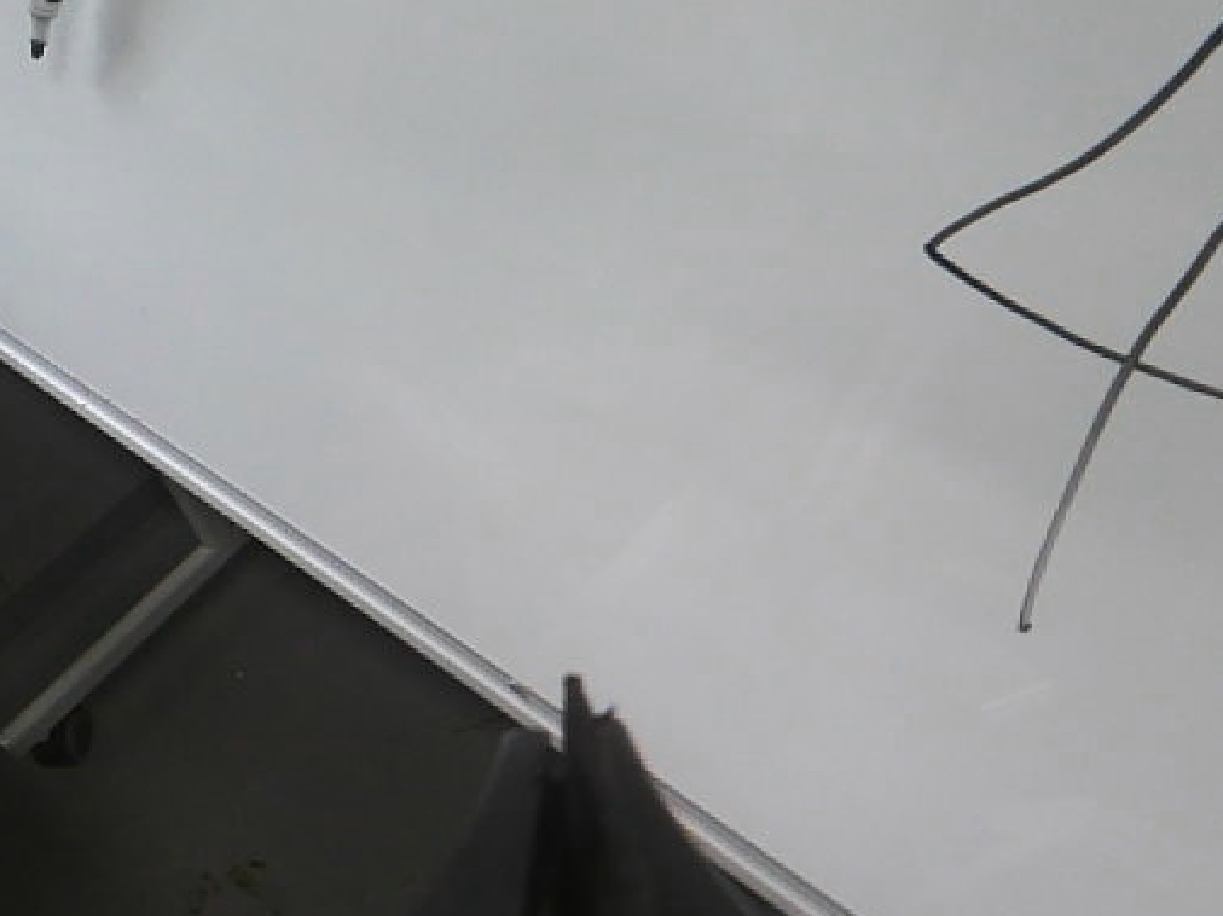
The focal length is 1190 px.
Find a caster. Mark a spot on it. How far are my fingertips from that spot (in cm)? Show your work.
Where the fingertips would meet: pixel (579, 818), depth ≈ 11.7 cm
Caster: pixel (64, 750), depth ≈ 126.7 cm
Ahead = object depth - fingertip depth = 126.7 - 11.7 = 115.0 cm
Right of the fingertips ≈ -51.5 cm
Down from the fingertips ≈ 24.1 cm
Distance = √(ahead² + right² + down²) = √(115.0² + (-51.5)² + 24.1²) = 128.3 cm
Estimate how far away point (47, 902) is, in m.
1.200
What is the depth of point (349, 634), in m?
1.324
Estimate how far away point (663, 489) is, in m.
0.427
